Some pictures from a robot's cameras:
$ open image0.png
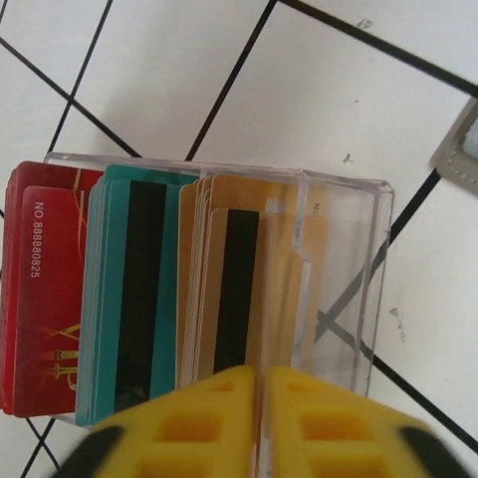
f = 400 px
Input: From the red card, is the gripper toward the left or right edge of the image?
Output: right
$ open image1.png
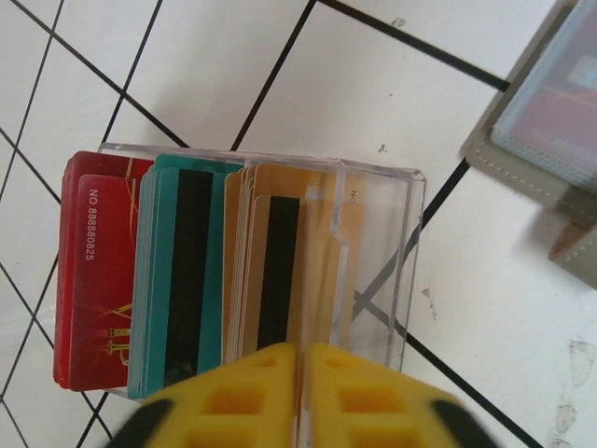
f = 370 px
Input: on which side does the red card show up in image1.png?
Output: left
